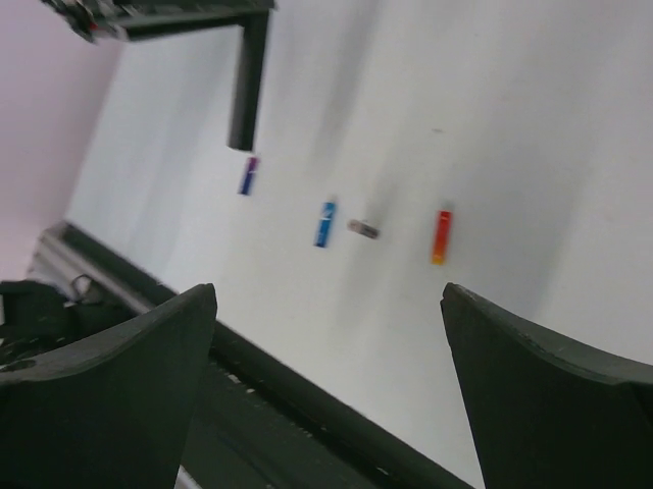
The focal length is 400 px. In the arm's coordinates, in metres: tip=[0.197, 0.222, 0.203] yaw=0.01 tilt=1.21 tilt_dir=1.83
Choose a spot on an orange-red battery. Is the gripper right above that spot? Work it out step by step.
Orange-red battery: at (441, 236)
Going straight down, the gripper lands at: (463, 319)
Gap right in the picture ≈ -0.009 m
Gap up in the picture ≈ 0.064 m
Picture right, in the arm's axes = (cos(yaw), sin(yaw)) = (cos(0.01), sin(0.01)) = (1.000, 0.010)
Picture up, in the arm's axes = (-sin(yaw), cos(yaw)) = (-0.010, 1.000)
Move = gap right · picture right + gap up · picture up = -0.009 · (1.000, 0.010) + 0.064 · (-0.010, 1.000) = (-0.010, 0.064) m
New position = tip + move = (0.197, 0.222) + (-0.010, 0.064) = (0.187, 0.286) m
Distance to move = √((-0.010)² + 0.064²) = 0.065 m
Lined up (within 0.02 m)? 0.065 ≥ 0.02, so no
